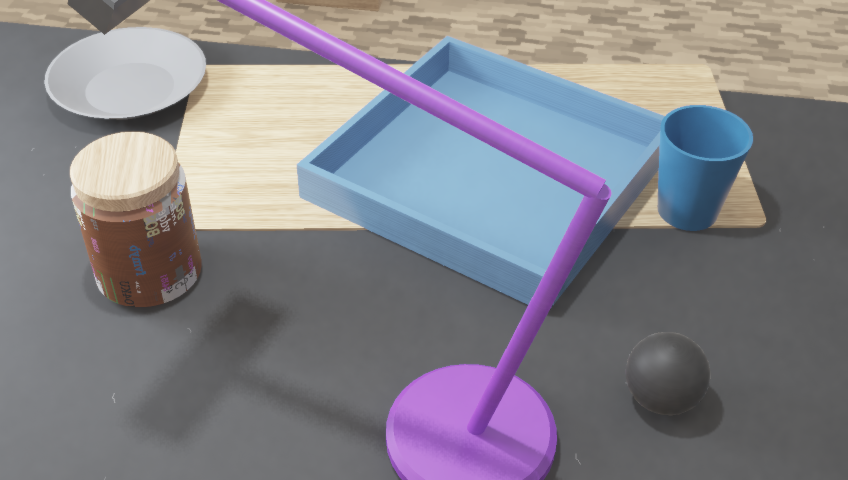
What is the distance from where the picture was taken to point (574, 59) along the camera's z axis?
2491 millimetres

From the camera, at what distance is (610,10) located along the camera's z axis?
2.647 metres

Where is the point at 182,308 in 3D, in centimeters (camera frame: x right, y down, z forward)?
(-18.3, 5.2, 80.7)

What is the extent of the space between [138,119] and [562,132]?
1.268 ft

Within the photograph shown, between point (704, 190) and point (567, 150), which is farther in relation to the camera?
point (567, 150)

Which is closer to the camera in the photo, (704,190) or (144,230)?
(144,230)

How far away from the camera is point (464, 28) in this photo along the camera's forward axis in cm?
258.2

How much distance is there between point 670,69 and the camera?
103.7 centimetres

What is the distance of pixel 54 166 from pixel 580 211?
1.835 ft

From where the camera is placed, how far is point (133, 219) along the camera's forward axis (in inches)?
29.14

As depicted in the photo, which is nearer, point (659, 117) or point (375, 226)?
point (375, 226)

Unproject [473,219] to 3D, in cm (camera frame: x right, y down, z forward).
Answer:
(4.1, -1.7, 87.4)

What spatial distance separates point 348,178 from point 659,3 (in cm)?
195.8

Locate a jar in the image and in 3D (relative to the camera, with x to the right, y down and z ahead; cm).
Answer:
(136, 218), at (-20.0, -1.5, 74.1)

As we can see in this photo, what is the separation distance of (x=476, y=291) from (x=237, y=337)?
7.27 inches

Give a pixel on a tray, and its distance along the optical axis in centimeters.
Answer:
(480,174), 91.5 centimeters

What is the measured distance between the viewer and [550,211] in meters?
0.882

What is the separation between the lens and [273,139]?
3.123 ft

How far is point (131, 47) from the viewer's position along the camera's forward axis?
3.403 feet
